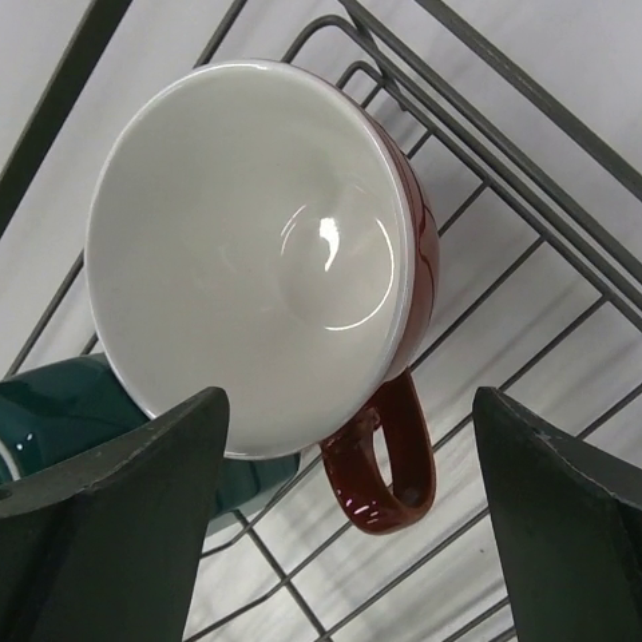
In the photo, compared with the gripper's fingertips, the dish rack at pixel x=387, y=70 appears higher.
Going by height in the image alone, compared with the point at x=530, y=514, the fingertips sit higher.
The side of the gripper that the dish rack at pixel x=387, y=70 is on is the right.
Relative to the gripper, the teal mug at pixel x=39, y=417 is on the left.
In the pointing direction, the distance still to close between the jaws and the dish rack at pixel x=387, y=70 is 156 millimetres.
